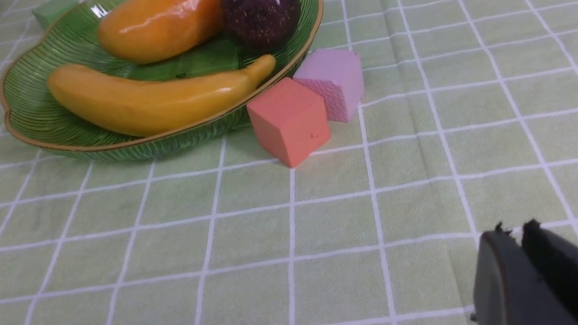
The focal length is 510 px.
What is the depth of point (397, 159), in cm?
30.5
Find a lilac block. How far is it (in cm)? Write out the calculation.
Location: (329, 73)
Edge pixels: (312, 51), (358, 104)
Span in pixels = sqrt((358 - 312)^2 + (104 - 51)^2) = 70 px
Actual span ≈ 4.7 cm
Depth = focal length * actual span / span in pixels = 510 * 4.7 / 70 = 34.2 cm
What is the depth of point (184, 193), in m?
0.320
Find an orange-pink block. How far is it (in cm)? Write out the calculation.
Location: (286, 111)
Edge pixels: (266, 90), (315, 150)
Span in pixels = sqrt((315 - 266)^2 + (150 - 90)^2) = 77 px
Actual span ≈ 4.8 cm
Depth = focal length * actual span / span in pixels = 510 * 4.8 / 77 = 31.8 cm
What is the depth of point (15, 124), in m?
0.348
